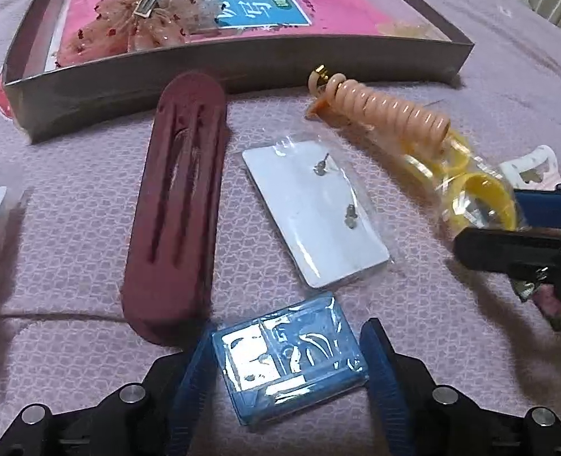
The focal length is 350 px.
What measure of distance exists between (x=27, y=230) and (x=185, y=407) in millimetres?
101

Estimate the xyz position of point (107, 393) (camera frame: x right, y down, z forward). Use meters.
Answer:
(-0.058, 0.054, 0.096)

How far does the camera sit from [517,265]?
107 millimetres

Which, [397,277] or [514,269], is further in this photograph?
[397,277]

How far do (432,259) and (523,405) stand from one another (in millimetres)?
82

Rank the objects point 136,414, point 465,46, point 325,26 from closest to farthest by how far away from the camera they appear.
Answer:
1. point 136,414
2. point 465,46
3. point 325,26

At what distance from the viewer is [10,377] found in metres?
0.089

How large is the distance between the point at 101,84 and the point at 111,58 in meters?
0.014

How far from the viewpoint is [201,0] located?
18.9 centimetres

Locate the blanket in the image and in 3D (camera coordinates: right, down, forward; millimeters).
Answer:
(61, 234), at (-87, 2, 119)

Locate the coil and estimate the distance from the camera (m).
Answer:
(379,110), 0.146 m

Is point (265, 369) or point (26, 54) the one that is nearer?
point (265, 369)

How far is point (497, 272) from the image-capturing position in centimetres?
11.8

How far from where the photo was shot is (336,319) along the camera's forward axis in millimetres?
105

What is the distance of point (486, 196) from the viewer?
140mm

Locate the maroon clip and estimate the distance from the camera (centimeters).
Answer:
[175,217], 12.2 centimeters

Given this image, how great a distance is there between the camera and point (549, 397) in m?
0.116

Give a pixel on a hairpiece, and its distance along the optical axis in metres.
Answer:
(135, 25), 0.168 metres

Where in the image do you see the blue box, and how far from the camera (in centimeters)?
(294, 365), 9.5 centimeters

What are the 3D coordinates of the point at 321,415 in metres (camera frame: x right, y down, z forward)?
(0.013, 0.062, 0.104)

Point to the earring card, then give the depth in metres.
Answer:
(316, 212), 0.132 metres

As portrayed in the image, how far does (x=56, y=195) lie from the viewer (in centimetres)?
12.8

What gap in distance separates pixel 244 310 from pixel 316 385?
0.125 feet
